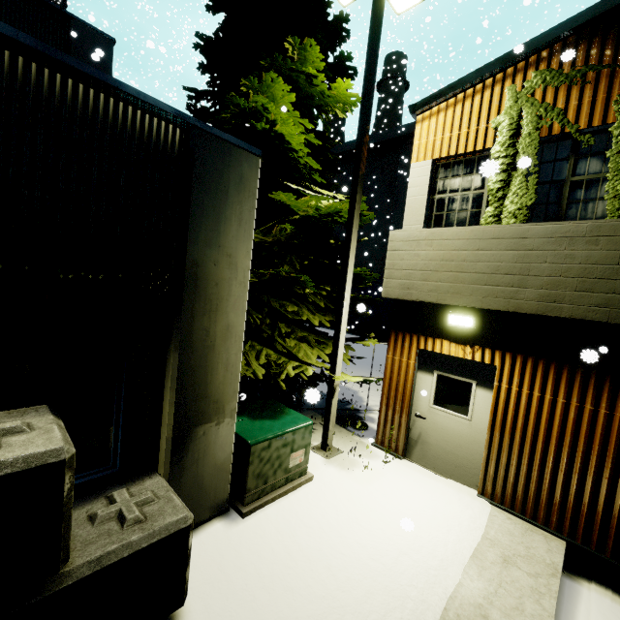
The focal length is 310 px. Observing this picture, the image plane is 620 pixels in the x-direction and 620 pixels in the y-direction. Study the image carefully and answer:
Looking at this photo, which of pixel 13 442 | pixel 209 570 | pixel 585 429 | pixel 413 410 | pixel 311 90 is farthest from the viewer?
pixel 311 90

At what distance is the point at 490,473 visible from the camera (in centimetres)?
568

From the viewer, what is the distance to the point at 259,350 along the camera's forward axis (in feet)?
21.2

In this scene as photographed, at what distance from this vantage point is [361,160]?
609 centimetres

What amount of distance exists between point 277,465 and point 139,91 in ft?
16.9

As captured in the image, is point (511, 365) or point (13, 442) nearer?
point (13, 442)

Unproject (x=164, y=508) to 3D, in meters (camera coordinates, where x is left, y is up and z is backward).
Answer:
(1.44, -1.96, -3.06)

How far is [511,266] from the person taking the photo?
536cm

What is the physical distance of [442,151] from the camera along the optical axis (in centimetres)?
641

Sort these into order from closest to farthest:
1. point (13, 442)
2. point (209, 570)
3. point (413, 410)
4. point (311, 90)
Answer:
point (13, 442) < point (209, 570) < point (413, 410) < point (311, 90)

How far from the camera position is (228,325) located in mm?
4160

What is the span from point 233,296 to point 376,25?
5.96 meters

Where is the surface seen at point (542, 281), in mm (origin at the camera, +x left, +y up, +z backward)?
(-3799, 466, -5055)

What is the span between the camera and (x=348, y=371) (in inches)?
529

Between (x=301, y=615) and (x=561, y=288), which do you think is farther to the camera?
(x=561, y=288)

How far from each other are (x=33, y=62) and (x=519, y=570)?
793cm

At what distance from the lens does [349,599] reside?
342 cm

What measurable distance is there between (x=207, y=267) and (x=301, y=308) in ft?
12.6

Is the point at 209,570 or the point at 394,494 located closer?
the point at 209,570

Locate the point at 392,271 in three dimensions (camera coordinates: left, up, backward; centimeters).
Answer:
(-184, 85, -690)

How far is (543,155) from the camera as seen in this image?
5352mm

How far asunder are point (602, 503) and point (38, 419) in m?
7.24

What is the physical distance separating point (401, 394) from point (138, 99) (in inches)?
263
